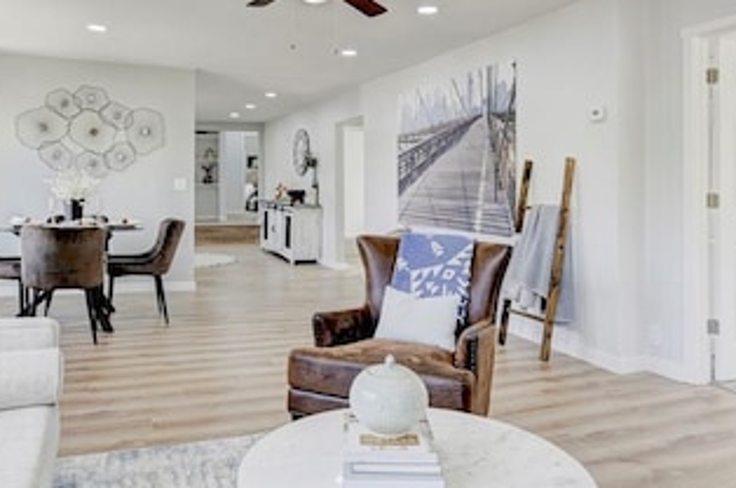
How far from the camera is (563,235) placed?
428cm

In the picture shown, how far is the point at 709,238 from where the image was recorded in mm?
3820

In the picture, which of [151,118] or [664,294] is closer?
[664,294]

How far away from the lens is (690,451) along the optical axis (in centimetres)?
288

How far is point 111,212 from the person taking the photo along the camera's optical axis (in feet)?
21.0

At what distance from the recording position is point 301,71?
6.58 metres

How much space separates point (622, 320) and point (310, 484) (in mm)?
3094

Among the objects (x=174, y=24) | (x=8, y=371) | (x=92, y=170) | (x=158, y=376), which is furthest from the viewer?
(x=92, y=170)

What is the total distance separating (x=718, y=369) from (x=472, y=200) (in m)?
2.19

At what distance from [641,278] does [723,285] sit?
0.45 metres

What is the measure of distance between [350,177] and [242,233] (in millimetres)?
3699

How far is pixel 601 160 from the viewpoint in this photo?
13.3 feet

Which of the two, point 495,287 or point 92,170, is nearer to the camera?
point 495,287

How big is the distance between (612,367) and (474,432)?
261 centimetres

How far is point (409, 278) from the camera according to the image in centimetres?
298

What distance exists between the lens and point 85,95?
610 cm

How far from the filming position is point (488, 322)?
2779mm

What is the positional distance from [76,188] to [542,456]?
4.79 meters

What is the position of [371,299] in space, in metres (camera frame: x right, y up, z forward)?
(0.01, -0.26, 3.13)

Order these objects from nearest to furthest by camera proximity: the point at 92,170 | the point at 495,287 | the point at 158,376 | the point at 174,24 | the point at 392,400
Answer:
the point at 392,400 < the point at 495,287 < the point at 158,376 < the point at 174,24 < the point at 92,170

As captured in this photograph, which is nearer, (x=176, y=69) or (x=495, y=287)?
(x=495, y=287)

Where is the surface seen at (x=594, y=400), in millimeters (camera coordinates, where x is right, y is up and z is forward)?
(1217, -819, 3517)

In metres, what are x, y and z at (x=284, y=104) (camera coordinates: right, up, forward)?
(-1.33, 2.25, 9.50)
